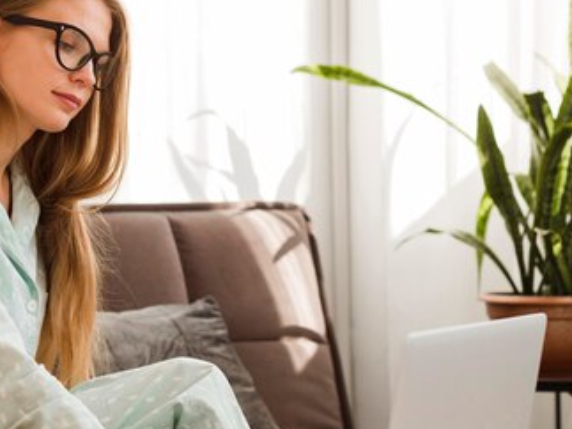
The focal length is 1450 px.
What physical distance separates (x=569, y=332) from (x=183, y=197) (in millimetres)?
1069

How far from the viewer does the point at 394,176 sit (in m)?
3.58

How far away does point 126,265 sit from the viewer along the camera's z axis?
2889 millimetres

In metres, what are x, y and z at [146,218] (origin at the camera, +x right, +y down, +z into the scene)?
(-0.29, 0.01, 2.99)

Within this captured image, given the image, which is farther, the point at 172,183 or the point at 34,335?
the point at 172,183

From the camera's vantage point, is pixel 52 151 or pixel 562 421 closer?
pixel 52 151

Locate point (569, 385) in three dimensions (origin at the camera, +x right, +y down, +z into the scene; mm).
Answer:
(520, 314, 2685)

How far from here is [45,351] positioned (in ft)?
6.91

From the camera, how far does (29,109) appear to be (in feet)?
6.47

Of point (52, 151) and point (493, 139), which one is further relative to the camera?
point (493, 139)

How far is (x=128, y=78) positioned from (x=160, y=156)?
1.32m

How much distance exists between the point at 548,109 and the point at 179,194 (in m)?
0.98

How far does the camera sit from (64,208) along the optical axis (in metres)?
2.14

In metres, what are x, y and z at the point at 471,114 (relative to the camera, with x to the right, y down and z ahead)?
(0.43, -0.23, 3.39)

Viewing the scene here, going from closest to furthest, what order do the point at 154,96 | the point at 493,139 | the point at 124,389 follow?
the point at 124,389 < the point at 493,139 < the point at 154,96

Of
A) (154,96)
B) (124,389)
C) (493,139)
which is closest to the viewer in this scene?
(124,389)

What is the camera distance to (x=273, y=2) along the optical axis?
364cm

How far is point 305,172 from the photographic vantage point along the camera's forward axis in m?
3.71

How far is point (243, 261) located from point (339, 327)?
735mm

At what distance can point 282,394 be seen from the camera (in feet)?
9.72

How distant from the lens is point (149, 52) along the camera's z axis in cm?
343

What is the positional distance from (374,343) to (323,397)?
642mm

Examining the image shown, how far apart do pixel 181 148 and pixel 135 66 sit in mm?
222
